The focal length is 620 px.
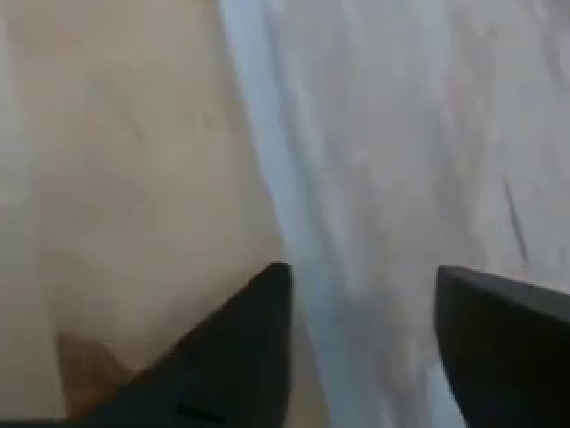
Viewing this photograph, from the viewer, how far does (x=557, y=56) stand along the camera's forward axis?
154mm

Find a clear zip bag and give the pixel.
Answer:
[455,85]

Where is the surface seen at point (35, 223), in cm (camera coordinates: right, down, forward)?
(-3.6, 0.1, 9.2)

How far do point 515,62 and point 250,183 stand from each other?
7.8 centimetres

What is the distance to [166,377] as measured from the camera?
0.219 ft

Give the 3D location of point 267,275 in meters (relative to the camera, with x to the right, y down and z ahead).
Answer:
(-0.003, 0.010, 0.099)

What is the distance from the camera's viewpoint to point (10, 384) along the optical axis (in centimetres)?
8.8

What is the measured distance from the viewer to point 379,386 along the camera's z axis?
0.111 m

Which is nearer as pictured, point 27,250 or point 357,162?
point 27,250

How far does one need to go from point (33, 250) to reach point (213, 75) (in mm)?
42

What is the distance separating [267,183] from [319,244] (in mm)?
14

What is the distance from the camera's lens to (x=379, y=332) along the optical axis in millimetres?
113

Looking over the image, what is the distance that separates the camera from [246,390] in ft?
0.220

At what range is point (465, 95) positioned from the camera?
136 millimetres

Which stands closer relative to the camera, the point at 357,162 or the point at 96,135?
the point at 96,135

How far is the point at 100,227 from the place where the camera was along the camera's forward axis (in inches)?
3.79
